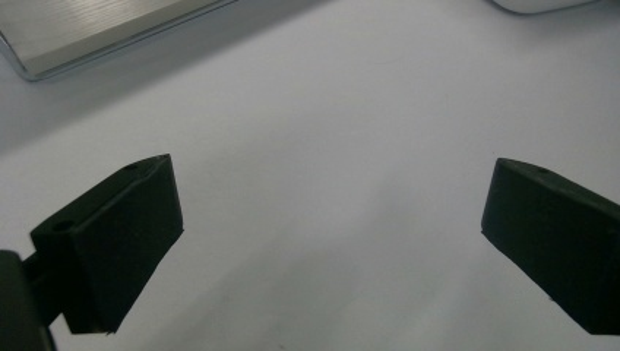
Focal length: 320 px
* **camera depth of the spot at 568,259:** 7 cm
* **distance camera to the spot at 62,300:** 6 cm
* **the spot at 236,321 range from camera:** 12 cm
* **depth reading for the spot at 505,31:** 23 cm
* **deeper object, the spot at 465,318 vs the spot at 515,243:** the spot at 465,318
* **estimated depth of the spot at 560,313:** 13 cm
